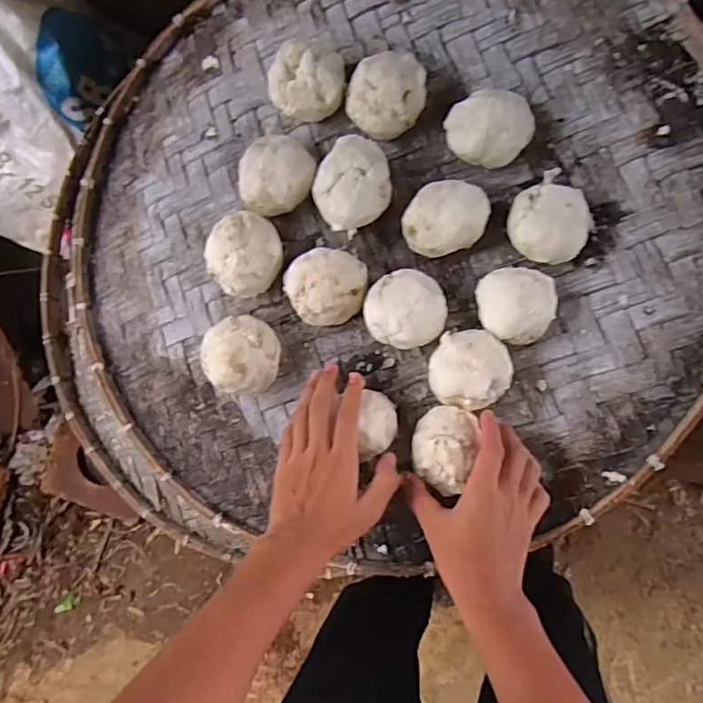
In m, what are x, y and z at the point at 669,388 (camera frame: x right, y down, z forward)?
(0.295, 0.034, 0.523)

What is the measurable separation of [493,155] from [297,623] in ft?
3.312

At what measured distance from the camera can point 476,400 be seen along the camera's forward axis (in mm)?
535

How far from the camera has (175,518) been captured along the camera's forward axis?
66.1 cm

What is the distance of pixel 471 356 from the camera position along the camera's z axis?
1.724 feet

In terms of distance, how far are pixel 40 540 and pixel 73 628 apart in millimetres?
207

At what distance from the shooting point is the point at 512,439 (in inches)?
20.23

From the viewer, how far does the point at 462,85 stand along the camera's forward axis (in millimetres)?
600

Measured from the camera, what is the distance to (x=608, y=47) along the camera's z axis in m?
0.569

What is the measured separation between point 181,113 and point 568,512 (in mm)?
611

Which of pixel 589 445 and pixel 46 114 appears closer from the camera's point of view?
pixel 589 445

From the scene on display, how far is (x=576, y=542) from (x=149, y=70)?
1128mm

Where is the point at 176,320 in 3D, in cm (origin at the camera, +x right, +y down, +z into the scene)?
(-20.0, -3.6, 63.7)

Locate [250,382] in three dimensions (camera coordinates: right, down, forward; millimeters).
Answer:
(-102, 32, 567)

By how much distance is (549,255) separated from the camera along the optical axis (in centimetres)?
54.0

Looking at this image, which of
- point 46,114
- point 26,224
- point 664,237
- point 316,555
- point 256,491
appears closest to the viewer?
point 316,555

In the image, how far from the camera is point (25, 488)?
1.242 metres

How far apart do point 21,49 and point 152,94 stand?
0.210 m

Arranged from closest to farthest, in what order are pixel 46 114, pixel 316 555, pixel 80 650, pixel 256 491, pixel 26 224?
pixel 316 555, pixel 256 491, pixel 46 114, pixel 26 224, pixel 80 650

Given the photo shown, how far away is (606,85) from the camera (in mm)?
568

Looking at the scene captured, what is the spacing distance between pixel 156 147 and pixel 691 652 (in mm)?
1300

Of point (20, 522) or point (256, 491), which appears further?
point (20, 522)

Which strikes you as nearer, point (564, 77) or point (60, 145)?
point (564, 77)
